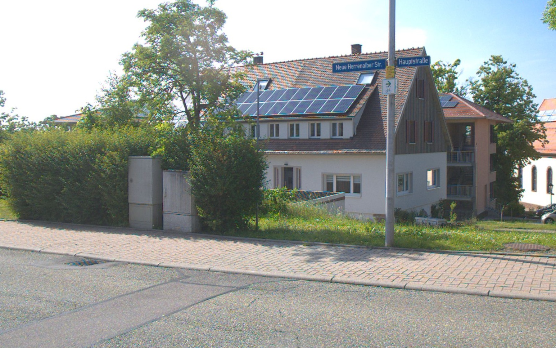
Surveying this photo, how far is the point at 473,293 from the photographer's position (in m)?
6.75

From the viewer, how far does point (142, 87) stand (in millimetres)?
14061

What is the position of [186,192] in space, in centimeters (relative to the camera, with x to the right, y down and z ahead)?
(-185, 36, 1190)

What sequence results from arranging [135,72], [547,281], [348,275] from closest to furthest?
[547,281] → [348,275] → [135,72]

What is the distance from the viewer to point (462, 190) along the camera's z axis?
191 feet

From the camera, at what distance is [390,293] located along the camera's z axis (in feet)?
22.1

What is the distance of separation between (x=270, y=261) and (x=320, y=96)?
30.2m

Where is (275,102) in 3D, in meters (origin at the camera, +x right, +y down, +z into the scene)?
(-0.18, -4.64, 39.87)

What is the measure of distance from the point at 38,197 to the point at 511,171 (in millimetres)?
70991

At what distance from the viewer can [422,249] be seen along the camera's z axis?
30.0 feet

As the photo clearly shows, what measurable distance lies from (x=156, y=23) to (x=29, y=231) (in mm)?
5236

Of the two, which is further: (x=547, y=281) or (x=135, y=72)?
(x=135, y=72)

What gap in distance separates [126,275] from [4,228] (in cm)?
711

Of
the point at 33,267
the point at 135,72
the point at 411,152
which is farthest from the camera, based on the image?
the point at 411,152

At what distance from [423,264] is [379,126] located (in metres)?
27.1

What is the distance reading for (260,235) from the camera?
36.2ft

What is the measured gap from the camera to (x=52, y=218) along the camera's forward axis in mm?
14763

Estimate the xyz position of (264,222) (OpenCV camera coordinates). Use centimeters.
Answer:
(-33, 112, 1436)

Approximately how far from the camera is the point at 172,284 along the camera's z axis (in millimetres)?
7586

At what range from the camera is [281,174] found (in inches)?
1498

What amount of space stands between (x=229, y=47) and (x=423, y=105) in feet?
90.2

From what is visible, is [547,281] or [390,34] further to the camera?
[390,34]

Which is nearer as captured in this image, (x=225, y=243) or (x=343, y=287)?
(x=343, y=287)
